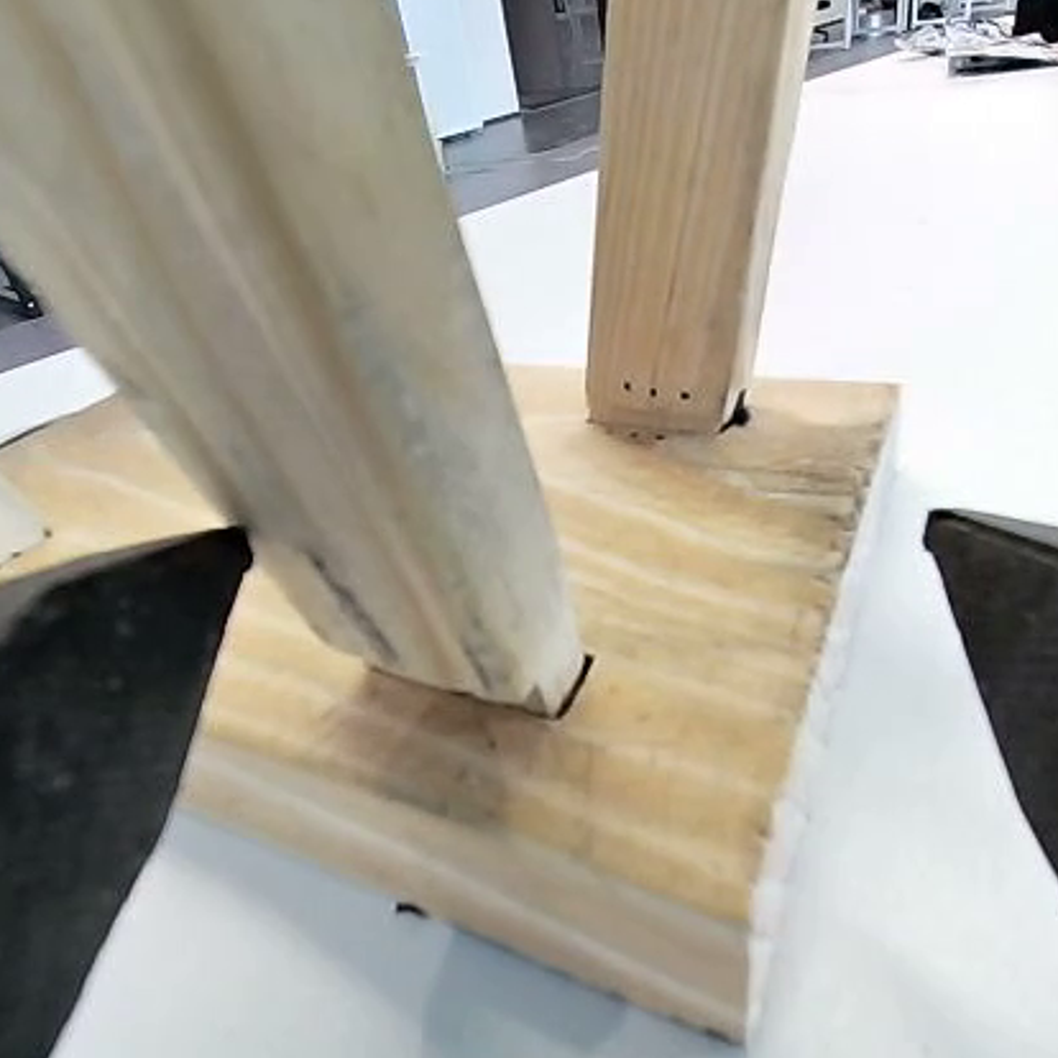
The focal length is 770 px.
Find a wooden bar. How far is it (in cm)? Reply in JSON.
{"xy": [711, 11], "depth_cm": 14.8}
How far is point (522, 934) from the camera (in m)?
0.11
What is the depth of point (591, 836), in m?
0.10
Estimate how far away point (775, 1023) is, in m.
0.10
